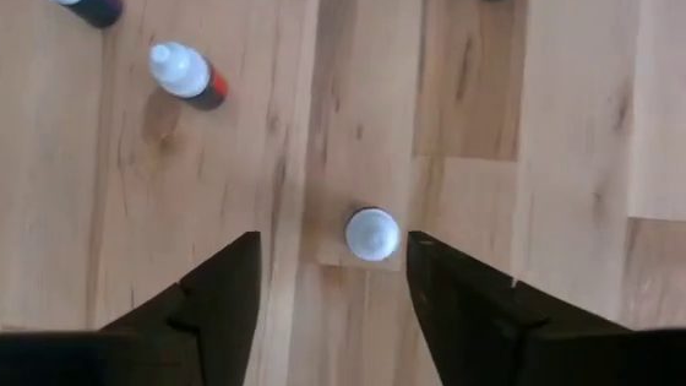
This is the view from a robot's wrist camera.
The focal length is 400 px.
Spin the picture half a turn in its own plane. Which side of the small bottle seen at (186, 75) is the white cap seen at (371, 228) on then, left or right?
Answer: Left.
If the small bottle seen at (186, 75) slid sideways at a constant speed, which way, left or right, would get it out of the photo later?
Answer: Right.
